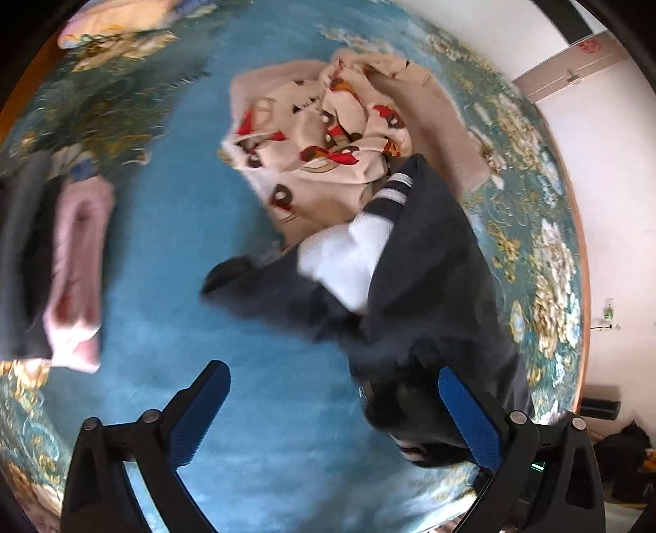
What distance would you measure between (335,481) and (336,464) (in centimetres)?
3.4

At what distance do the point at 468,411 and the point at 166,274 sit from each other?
0.28 metres

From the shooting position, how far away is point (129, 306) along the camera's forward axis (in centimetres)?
21.2

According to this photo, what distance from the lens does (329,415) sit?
276 millimetres

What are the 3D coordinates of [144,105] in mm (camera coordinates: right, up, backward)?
(-259, 248, -218)

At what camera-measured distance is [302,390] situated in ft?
0.88

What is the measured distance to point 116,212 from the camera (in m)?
0.21

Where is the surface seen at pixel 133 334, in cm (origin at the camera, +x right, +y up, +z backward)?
(-21.2, -5.8, -21.1)

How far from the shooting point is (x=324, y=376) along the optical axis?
0.917 feet

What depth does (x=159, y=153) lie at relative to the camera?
0.23m

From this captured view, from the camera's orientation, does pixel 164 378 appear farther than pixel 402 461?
No

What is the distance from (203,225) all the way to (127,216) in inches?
3.95

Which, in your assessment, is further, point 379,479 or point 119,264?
point 379,479

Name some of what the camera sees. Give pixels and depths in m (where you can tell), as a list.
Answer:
- pillow (122, 20)
- folded pink garment (78, 270)
- dark navy garment (431, 295)
- blue floral bedspread (172, 254): 0.233 m
- white wall (606, 204)

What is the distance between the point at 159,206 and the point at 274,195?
0.14 m

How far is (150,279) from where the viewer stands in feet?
0.73

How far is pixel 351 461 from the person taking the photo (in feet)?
0.91
